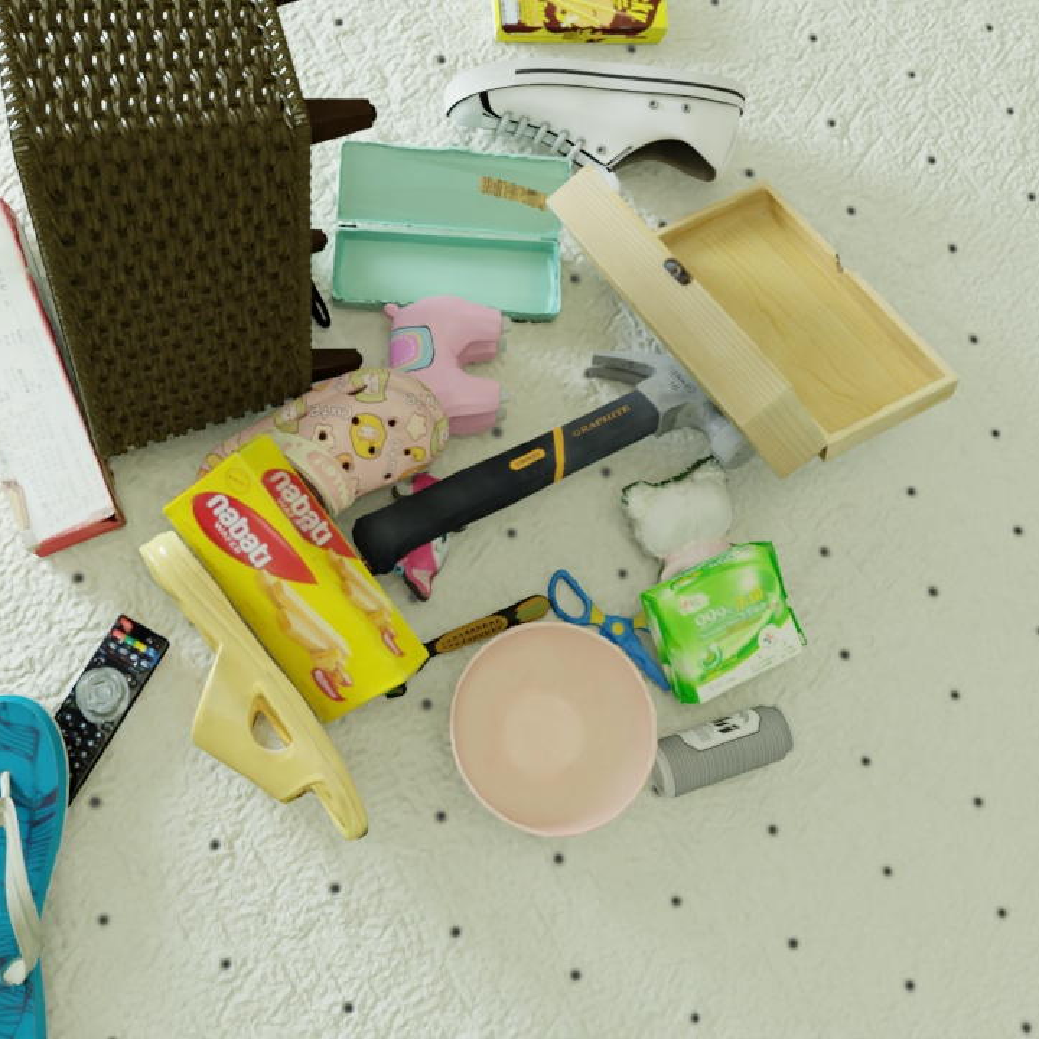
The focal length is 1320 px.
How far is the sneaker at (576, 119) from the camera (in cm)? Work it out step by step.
Edge pixels: (444, 102), (738, 130)
Actual span across the view ≈ 24.2 cm
Span in pixels = √((738 - 444)² + (130 - 102)²) = 295 px
Depth = focal length · actual span / span in pixels = 1320 · 24.2 / 295 = 108.3 cm
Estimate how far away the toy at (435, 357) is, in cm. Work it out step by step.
Edge pixels: (452, 296), (452, 435)
Actual span across the view ≈ 10.8 cm
Span in pixels = 435 - 296 = 139 px
Depth = focal length · actual span / span in pixels = 1320 · 10.8 / 139 = 102.6 cm
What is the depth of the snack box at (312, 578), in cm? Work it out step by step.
Edge pixels: (218, 464), (395, 692)
Actual span across the view ≈ 20.6 cm
Span in pixels = √((395 - 218)² + (692 - 464)²) = 289 px
Depth = focal length · actual span / span in pixels = 1320 · 20.6 / 289 = 94.1 cm
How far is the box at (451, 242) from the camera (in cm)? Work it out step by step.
Edge pixels: (336, 215), (562, 235)
Actual span across the view ≈ 18.3 cm
Span in pixels = √((562 - 336)² + (235 - 215)²) = 227 px
Depth = focal length · actual span / span in pixels = 1320 · 18.3 / 227 = 106.4 cm
